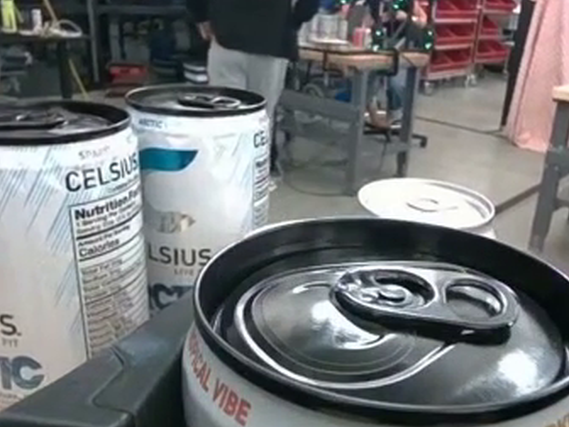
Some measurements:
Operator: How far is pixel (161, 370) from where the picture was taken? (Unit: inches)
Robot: ~2.8 inches.
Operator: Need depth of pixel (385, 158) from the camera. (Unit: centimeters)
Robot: ~362.0 centimeters.
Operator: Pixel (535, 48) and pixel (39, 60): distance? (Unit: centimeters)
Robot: ~350.2 centimeters.
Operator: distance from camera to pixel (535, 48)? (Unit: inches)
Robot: ~145.6 inches.
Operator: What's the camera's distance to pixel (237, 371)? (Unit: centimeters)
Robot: ~6.3 centimeters.
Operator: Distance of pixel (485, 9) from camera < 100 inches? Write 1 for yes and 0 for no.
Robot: 0
